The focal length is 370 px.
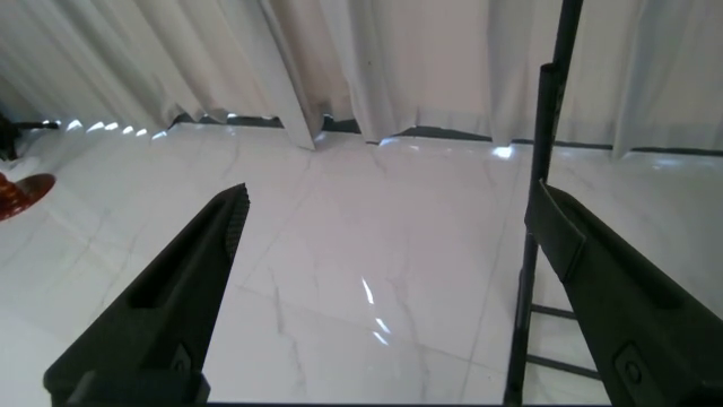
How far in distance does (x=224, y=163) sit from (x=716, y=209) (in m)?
1.96

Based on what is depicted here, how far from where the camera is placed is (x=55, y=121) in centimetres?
269.3

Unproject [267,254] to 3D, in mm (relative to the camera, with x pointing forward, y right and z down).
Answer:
(1391, -354, 183)

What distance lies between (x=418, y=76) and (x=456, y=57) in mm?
176

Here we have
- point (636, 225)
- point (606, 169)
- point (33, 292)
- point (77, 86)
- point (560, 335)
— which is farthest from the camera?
point (77, 86)

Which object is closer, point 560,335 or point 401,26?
point 560,335

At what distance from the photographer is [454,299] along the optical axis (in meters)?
1.11

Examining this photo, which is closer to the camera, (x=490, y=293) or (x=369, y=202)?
(x=490, y=293)

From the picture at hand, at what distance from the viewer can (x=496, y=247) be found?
1197 mm

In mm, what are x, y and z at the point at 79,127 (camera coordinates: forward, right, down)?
(2643, -2060, -584)

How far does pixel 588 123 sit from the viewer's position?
1.34m

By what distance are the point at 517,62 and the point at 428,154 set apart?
486 millimetres

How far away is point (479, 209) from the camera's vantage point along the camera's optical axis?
1.31m

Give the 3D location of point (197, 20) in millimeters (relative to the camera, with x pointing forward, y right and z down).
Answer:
(1615, -730, -830)

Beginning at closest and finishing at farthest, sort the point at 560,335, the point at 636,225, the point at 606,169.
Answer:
the point at 560,335 < the point at 636,225 < the point at 606,169

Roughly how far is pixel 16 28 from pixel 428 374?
8.926 feet

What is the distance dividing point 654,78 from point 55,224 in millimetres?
2633

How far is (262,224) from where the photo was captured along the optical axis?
1.51 m

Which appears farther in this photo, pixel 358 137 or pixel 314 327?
pixel 358 137

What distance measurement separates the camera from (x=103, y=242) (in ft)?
5.45

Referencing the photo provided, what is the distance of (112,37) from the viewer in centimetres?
188.0

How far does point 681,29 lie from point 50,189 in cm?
296.0

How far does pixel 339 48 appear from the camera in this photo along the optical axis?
139.5 cm
